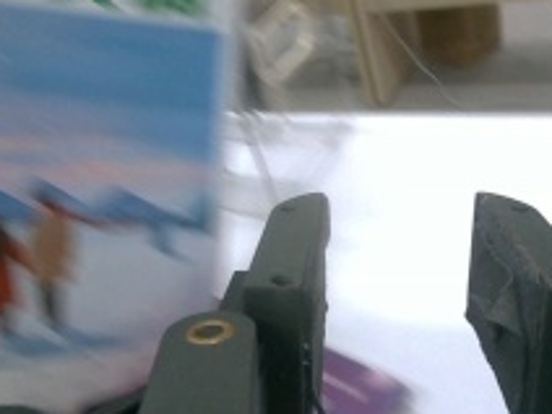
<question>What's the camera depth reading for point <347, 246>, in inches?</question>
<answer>It's 15.1 inches away.</answer>
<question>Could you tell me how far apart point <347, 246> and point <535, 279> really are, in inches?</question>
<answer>Estimated: 12.3 inches.</answer>
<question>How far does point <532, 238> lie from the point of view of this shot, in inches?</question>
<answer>That's 3.2 inches.</answer>
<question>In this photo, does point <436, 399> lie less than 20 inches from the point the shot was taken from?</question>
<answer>yes</answer>
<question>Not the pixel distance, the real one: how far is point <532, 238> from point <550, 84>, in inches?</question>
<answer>Around 74.5 inches.</answer>
